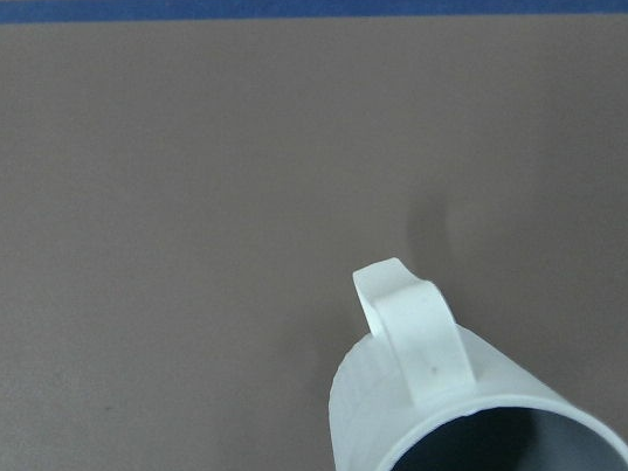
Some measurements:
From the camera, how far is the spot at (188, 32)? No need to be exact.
about 23 cm
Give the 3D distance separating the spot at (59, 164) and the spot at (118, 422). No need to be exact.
about 12 cm
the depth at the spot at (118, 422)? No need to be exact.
about 25 cm
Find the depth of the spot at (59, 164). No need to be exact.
about 24 cm
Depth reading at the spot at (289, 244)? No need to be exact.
about 24 cm
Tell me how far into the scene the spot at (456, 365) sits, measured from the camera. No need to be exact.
about 17 cm
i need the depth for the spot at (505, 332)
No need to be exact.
about 24 cm
